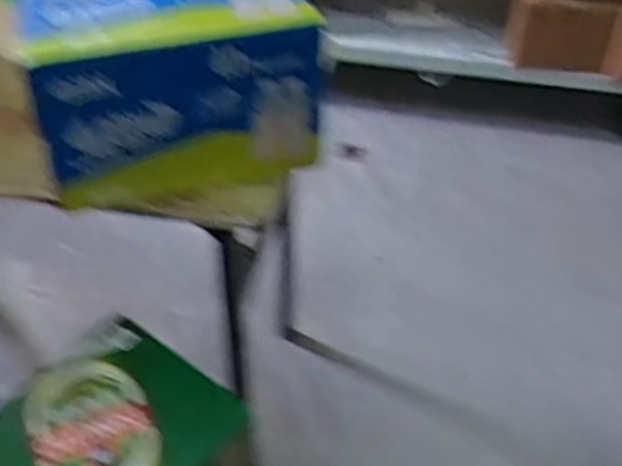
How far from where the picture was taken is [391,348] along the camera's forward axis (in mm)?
1690

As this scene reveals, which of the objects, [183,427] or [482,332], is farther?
[482,332]

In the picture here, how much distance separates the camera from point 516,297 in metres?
1.86

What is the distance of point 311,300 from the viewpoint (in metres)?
1.75

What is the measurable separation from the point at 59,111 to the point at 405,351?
3.515ft

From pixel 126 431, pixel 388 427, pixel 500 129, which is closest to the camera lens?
pixel 126 431

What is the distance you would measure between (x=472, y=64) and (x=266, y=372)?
54.55 inches

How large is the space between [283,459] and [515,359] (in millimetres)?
610

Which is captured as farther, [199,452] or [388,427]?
[388,427]

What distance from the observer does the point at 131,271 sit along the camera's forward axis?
2086mm

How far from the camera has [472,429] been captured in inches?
61.14

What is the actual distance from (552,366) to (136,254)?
112.8 cm

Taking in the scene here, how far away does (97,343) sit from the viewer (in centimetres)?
106.9

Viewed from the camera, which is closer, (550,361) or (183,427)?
(183,427)

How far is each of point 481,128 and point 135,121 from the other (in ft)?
6.02

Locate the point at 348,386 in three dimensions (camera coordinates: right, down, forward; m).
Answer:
(0.083, 0.335, 1.590)

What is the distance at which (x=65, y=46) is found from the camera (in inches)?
31.71

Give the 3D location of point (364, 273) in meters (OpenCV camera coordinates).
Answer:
(0.134, 0.103, 1.831)

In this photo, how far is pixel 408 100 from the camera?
2.54 metres

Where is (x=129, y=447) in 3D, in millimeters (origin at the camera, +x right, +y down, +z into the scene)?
(-230, 272, 929)

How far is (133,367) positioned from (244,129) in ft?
1.24

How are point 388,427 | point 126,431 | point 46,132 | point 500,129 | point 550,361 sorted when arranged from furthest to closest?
1. point 500,129
2. point 550,361
3. point 388,427
4. point 126,431
5. point 46,132

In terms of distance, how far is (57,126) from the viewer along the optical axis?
852 mm
